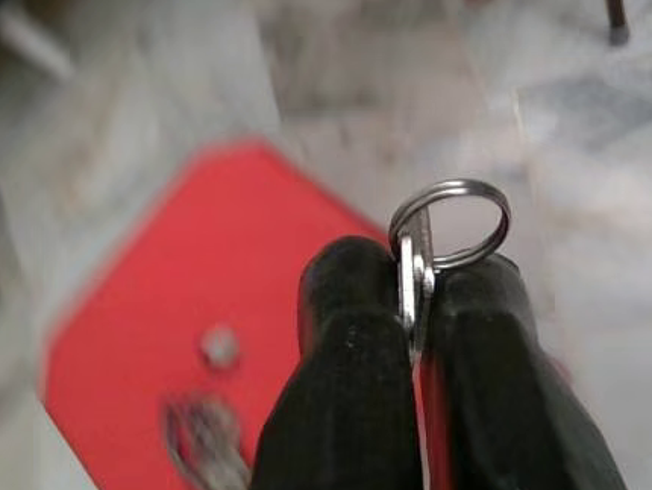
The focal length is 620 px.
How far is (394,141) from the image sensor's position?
951mm

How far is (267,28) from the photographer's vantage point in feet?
3.69

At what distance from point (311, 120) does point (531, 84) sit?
0.35 meters

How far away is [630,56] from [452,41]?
263mm

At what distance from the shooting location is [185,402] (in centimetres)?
44.1

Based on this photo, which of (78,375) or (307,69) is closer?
(78,375)

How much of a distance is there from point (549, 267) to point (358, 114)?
388 mm

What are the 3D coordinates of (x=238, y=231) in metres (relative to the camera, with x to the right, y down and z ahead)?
(-0.065, -0.010, 0.469)

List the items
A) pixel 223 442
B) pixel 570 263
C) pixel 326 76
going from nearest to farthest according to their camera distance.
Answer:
pixel 223 442, pixel 570 263, pixel 326 76

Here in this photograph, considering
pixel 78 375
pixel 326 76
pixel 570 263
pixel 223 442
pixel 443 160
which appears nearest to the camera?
pixel 223 442

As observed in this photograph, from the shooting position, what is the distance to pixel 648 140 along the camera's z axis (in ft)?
2.67

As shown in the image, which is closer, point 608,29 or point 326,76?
point 608,29

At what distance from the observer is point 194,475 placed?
414 mm

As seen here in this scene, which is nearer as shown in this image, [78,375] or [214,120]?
[78,375]

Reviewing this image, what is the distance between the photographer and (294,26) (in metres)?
1.10

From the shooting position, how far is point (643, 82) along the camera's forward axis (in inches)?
32.98

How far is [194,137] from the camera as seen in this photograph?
3.652ft

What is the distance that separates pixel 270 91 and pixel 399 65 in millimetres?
232

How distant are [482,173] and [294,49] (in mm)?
418

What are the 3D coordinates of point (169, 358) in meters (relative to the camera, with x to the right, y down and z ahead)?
(-0.115, 0.084, 0.461)

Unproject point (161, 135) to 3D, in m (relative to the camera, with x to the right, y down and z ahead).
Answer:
(-0.297, -0.198, 1.146)

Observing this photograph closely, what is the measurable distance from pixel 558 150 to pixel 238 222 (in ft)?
1.83

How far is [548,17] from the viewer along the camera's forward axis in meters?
0.92
